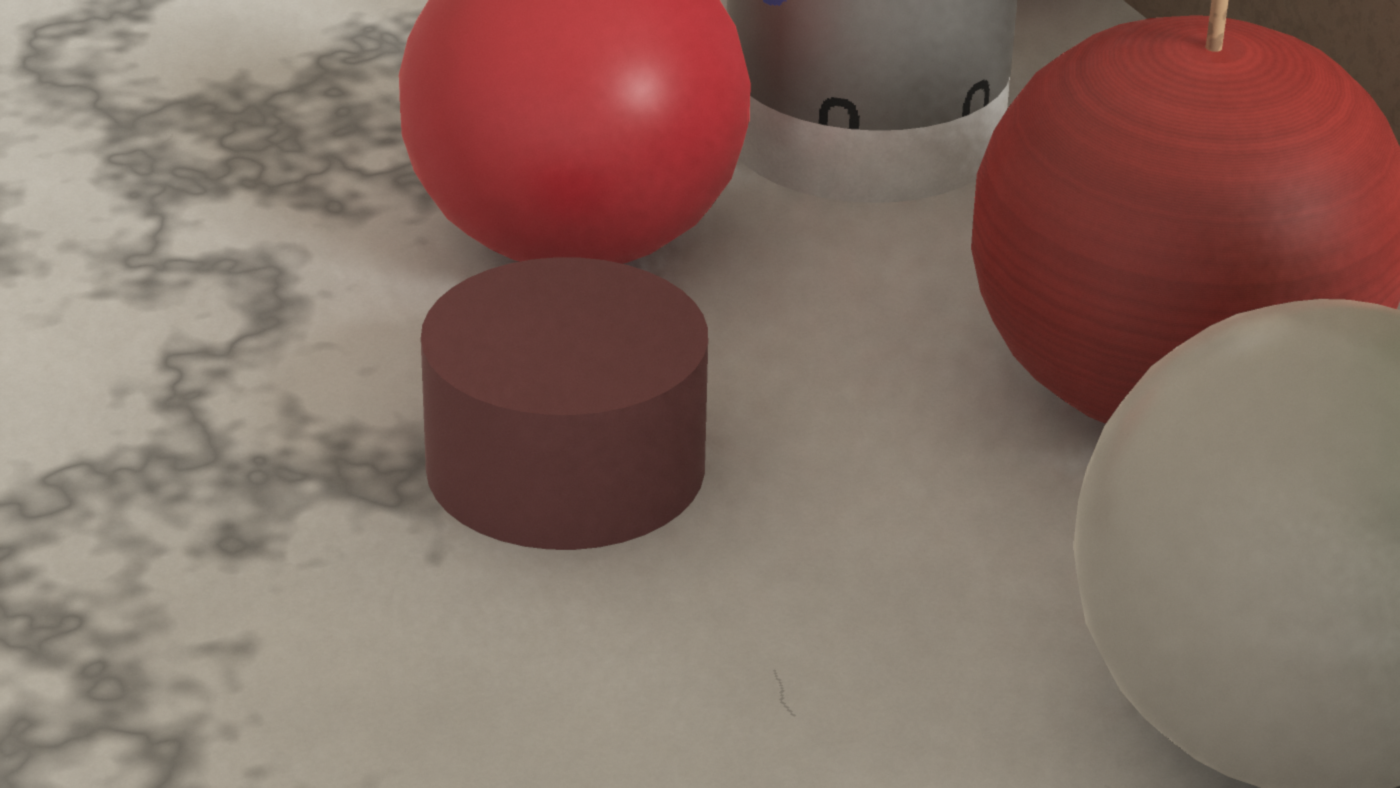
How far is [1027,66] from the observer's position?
58.6cm

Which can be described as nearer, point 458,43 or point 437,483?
point 437,483

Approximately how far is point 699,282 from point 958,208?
0.054 meters

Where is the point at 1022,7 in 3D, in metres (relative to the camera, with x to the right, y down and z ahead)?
(0.066, -0.079, 0.607)

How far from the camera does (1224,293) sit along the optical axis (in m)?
0.442

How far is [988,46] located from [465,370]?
13.5 cm

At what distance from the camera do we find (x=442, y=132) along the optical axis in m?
0.493

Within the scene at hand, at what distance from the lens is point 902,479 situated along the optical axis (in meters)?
0.471

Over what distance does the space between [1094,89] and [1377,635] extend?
0.378 ft

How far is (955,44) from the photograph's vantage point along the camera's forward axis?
1.729 ft

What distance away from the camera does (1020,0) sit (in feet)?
1.999

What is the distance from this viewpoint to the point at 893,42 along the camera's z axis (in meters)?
0.523

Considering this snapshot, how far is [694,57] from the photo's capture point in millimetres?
493

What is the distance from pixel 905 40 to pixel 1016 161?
0.071 meters

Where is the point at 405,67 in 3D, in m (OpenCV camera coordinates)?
(-0.050, -0.055, 0.504)

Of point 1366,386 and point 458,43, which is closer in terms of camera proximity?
point 1366,386

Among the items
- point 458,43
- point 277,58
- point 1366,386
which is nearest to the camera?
point 1366,386

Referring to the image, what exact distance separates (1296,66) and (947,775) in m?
0.125

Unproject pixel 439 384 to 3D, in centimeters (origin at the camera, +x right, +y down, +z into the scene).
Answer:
(-3.9, -0.1, 44.9)

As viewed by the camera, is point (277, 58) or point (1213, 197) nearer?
point (1213, 197)

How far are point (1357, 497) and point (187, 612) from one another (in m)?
0.173

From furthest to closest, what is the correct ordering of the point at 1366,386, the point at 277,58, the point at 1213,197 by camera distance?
the point at 277,58 → the point at 1213,197 → the point at 1366,386

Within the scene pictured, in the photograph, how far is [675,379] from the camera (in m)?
0.448
